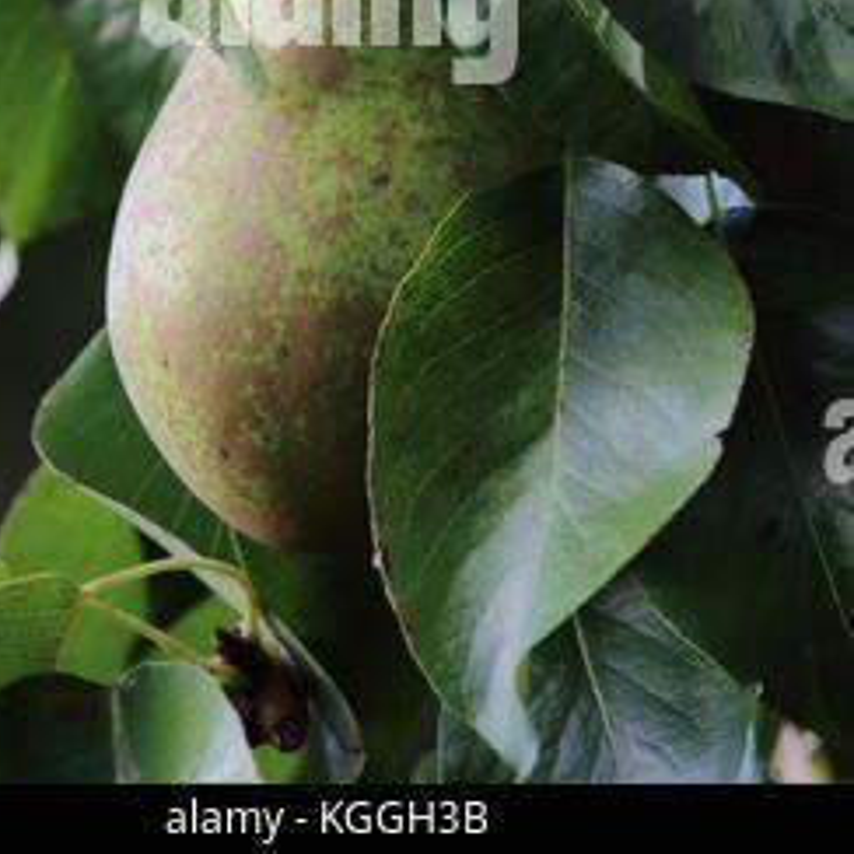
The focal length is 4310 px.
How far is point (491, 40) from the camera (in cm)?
50.2
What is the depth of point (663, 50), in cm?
51.3
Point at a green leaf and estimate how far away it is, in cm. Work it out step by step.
Pixel: (540, 414)
Opposite edges: (449, 701), (624, 176)
Size in the image = √((624 − 449)² + (701 − 176)²) = 553 px
Actual size ≈ 6.3 cm
Distance = focal length × actual size / size in the image = 4310 × 6.3 / 553 = 49.1 cm
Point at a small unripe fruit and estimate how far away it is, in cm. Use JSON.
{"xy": [292, 194], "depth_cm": 50.8}
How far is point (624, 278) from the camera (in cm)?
50.7
